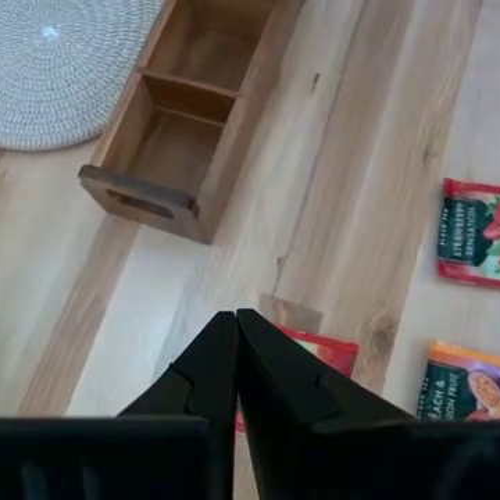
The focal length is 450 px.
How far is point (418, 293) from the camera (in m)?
0.27
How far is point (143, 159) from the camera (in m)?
0.31
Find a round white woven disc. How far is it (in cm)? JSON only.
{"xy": [35, 56], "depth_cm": 35.0}
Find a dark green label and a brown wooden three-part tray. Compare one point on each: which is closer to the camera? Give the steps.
Dark green label: at (449, 403), depth ≈ 25.2 cm
Brown wooden three-part tray: at (217, 104), depth ≈ 28.7 cm
Depths: 25.2 < 28.7
Closer: dark green label
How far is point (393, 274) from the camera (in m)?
0.28
